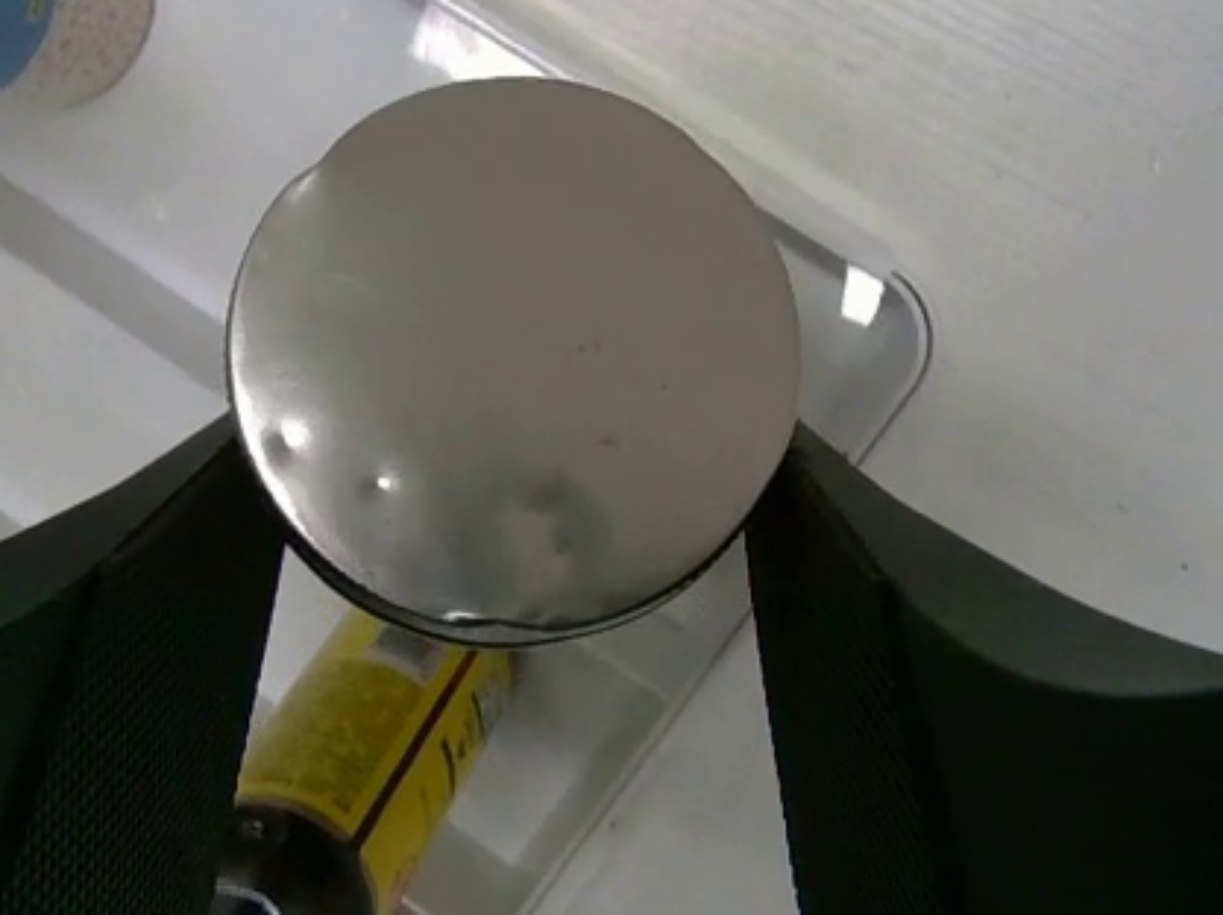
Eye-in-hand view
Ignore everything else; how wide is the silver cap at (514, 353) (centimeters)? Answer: 5.8 centimeters
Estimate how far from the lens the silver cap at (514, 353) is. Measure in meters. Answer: 0.115 meters
